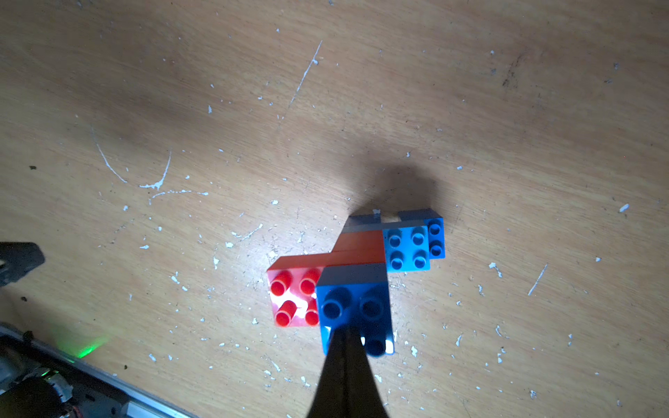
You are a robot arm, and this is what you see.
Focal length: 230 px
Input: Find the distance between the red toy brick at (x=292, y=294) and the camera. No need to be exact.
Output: The red toy brick at (x=292, y=294) appears at a camera distance of 116 mm.
